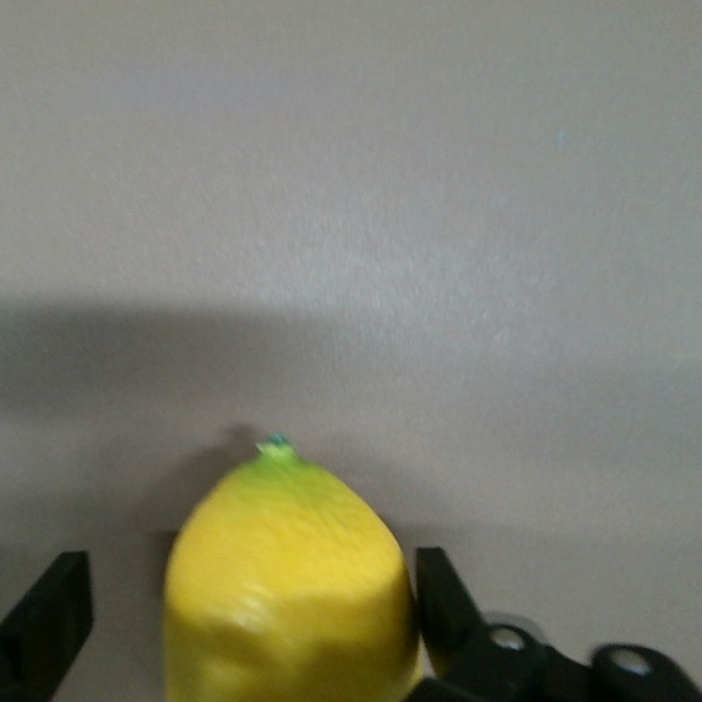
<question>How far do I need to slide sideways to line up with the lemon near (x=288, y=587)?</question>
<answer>right by 0.010 m</answer>
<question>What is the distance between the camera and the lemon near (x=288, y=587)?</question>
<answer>0.118 m</answer>
